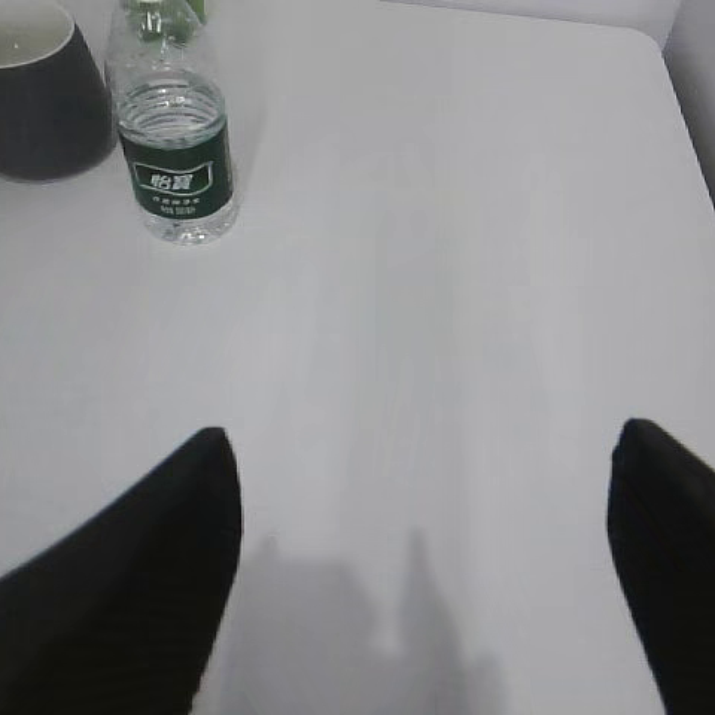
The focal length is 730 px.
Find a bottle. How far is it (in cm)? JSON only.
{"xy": [164, 93], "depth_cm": 34.9}
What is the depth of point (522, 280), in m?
0.434
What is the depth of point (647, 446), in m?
0.108
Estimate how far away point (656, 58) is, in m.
0.602
